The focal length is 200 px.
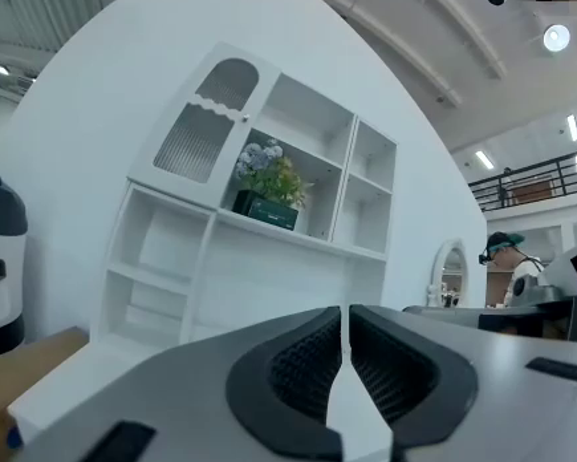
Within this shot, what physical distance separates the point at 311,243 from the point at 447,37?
628.9cm

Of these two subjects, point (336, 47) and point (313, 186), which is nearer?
point (313, 186)

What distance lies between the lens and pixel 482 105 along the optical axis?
325.0 centimetres

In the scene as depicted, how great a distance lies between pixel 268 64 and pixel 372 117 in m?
0.858

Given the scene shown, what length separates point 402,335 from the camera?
0.242ft

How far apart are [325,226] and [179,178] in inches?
20.86

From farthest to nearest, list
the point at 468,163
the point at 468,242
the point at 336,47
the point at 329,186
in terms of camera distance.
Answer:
the point at 468,163
the point at 468,242
the point at 336,47
the point at 329,186

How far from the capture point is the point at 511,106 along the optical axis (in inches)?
101.41

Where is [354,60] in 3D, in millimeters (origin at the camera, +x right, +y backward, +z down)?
(467, -1233, -1387)

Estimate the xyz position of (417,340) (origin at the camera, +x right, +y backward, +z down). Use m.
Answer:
(0.051, -0.067, 0.047)

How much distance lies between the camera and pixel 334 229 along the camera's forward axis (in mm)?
738

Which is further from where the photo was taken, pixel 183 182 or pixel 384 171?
pixel 384 171

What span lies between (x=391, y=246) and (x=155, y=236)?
1210mm

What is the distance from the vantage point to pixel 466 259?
52.45 inches

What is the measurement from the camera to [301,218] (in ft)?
3.118

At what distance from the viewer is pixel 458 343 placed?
5.8cm

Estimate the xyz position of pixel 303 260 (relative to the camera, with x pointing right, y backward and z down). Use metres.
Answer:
(0.065, -0.932, 0.139)

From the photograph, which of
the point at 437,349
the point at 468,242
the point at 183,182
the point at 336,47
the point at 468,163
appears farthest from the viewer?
the point at 468,163

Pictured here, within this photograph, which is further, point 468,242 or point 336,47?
point 468,242

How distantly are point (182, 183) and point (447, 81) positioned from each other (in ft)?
22.417

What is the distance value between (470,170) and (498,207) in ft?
7.740

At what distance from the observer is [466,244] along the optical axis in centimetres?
144.5

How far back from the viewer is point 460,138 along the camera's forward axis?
13.196 feet
